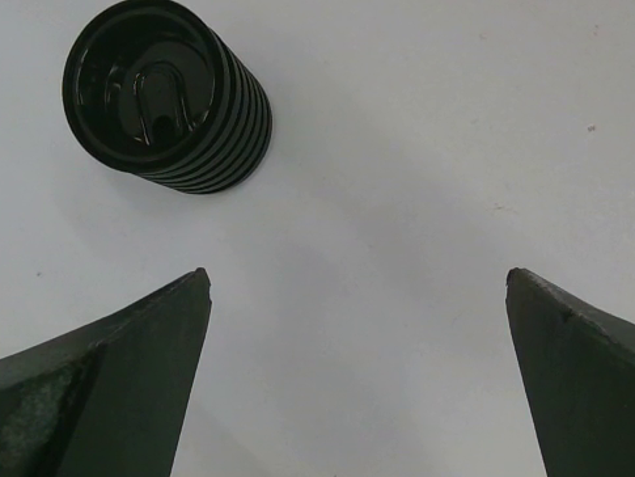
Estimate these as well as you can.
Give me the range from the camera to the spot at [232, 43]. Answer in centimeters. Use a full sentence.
The spot at [232, 43] sits 35.2 cm from the camera.

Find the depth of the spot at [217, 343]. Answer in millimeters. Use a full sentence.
In this image, the depth of the spot at [217, 343] is roughly 337 mm.

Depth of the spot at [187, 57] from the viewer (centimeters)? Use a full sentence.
Measured from the camera, the spot at [187, 57] is 27.7 cm away.

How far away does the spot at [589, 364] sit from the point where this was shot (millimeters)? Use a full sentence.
The spot at [589, 364] is at a depth of 92 mm.

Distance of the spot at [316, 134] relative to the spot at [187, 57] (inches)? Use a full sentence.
The 3D distance between the spot at [187, 57] and the spot at [316, 134] comes to 3.6 in.

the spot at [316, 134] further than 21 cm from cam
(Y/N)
Y

